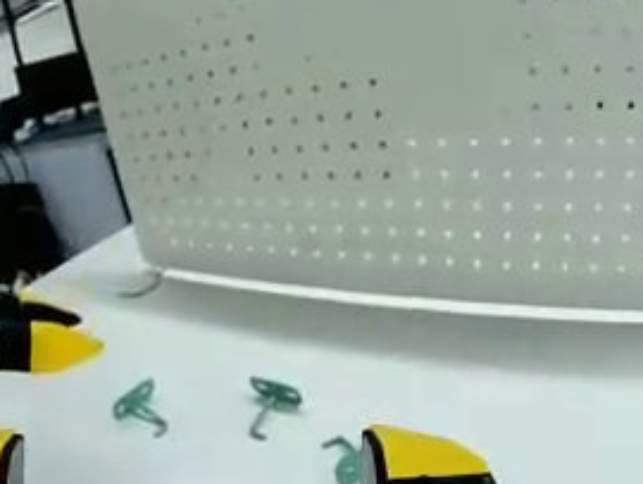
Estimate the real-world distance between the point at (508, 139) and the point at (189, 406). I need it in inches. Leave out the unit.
12.6
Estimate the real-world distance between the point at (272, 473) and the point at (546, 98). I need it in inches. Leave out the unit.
12.6
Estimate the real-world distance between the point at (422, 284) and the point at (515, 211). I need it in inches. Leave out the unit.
4.4
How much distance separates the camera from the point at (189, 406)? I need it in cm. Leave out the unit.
37.4
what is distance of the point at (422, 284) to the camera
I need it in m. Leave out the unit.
0.452
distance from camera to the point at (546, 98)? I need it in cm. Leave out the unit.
33.7
